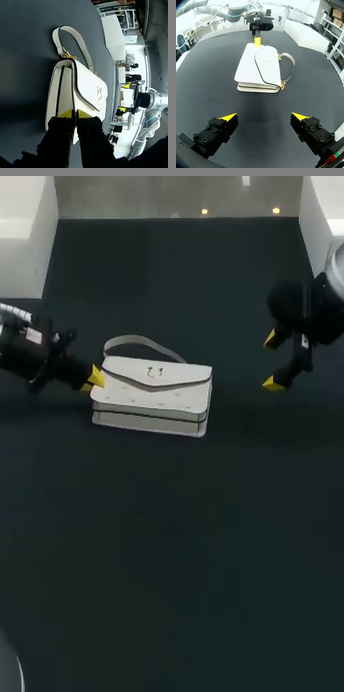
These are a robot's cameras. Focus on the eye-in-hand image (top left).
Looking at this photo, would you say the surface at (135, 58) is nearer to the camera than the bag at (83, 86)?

nope

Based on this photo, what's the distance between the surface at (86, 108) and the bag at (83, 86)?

44mm

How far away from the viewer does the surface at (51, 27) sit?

126mm

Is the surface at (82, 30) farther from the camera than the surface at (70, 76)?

yep

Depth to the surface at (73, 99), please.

114mm

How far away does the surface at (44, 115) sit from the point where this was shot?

124mm

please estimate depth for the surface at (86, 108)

141mm

